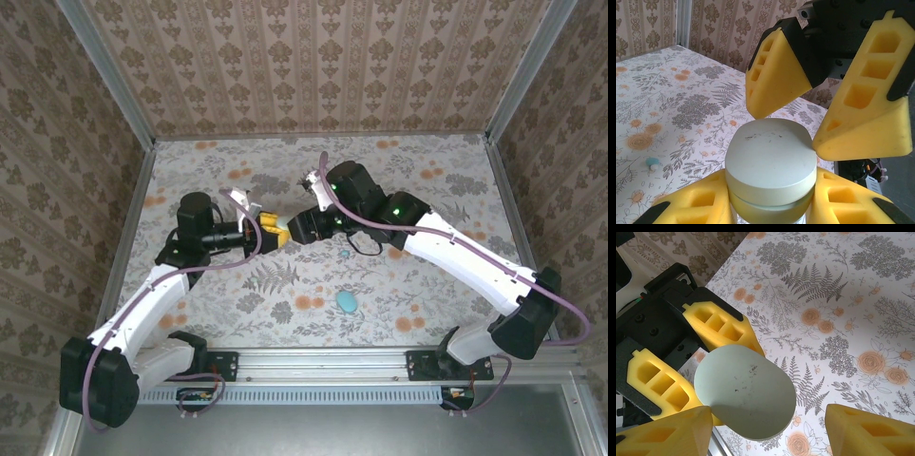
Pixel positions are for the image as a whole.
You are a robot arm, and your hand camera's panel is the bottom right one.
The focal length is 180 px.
### alignment move for the case near (744, 391)? Answer in a sentence.
Depth aside, aligning with the case near (744, 391) needs a move of 0.012 m left and 0.012 m up.

